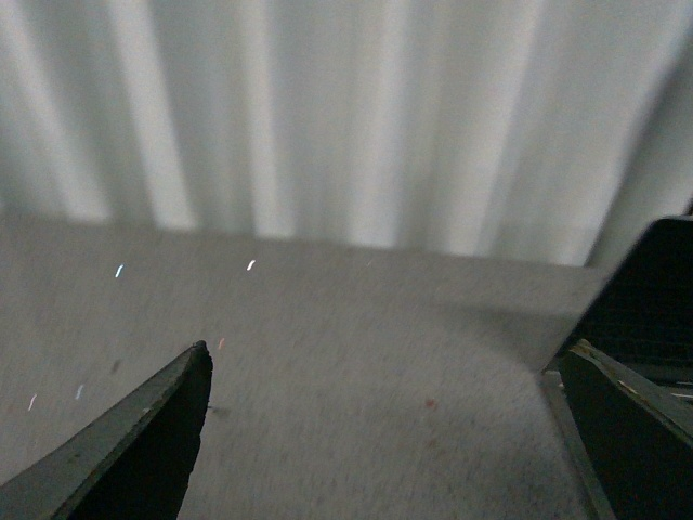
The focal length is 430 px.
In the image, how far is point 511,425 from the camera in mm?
400

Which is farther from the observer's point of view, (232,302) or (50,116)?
(50,116)

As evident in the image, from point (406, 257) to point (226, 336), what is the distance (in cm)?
28.0

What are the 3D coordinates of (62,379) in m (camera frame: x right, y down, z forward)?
(-0.230, 0.092, 0.347)

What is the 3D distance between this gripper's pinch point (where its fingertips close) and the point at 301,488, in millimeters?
256

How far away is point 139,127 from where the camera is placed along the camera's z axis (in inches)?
23.47

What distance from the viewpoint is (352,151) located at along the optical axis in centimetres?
58.1

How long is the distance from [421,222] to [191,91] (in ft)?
1.18

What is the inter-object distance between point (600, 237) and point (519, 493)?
1.308ft

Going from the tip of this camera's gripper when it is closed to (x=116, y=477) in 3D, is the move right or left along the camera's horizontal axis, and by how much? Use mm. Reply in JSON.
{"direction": "left", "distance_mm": 44}

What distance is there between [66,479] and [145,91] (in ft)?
2.01

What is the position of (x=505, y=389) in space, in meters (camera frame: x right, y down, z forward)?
(0.161, 0.124, 0.434)

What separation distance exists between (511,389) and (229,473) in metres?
0.28

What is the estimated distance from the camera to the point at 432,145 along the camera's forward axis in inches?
22.02

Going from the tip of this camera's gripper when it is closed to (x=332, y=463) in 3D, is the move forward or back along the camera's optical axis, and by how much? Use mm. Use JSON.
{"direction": "forward", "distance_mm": 230}

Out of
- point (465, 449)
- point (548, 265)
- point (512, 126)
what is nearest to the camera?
point (465, 449)

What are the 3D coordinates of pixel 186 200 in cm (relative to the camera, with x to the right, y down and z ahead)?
(-21.5, -8.8, 58.2)

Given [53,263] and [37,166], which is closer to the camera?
[53,263]

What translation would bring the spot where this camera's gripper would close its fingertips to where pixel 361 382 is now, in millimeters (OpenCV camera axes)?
(5, 86, 298)

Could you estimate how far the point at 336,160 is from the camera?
59.2 cm

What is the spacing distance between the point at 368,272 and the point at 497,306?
0.17 meters

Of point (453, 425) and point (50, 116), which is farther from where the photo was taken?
point (50, 116)

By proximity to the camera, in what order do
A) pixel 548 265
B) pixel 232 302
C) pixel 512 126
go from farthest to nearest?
pixel 548 265
pixel 512 126
pixel 232 302

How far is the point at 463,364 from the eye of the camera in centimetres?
44.9

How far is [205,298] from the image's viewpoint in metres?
0.45

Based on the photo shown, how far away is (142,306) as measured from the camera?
42.4cm

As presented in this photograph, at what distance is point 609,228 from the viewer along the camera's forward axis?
1.929ft
